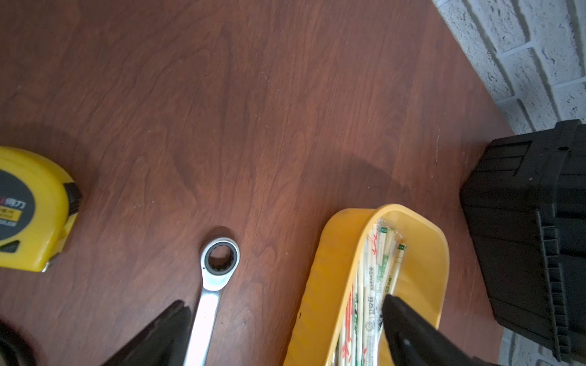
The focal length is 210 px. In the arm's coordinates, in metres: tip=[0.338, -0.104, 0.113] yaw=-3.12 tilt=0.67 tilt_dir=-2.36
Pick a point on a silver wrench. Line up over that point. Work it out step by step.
Silver wrench: pixel (216, 276)
Where the gripper would land: (237, 247)
Offset right in the image ~ -0.016 m
Offset up in the image ~ -0.020 m
Image right, in the arm's axes = (cos(yaw), sin(yaw)) = (cos(-3.12), sin(-3.12)) = (-1.000, -0.022)
Image up, in the arm's axes = (-sin(yaw), cos(yaw)) = (0.022, -1.000)
Move = offset right * image right + offset up * image up = -0.016 * (-1.000, -0.022) + (-0.020) * (0.022, -1.000) = (0.016, 0.020) m
New position = tip + move = (0.338, -0.104) + (0.016, 0.020) = (0.354, -0.084) m
Distance to move = sqrt(0.016**2 + 0.020**2) = 0.026 m
Lined up before moving (within 0.02 m)? 0.026 >= 0.02, so no
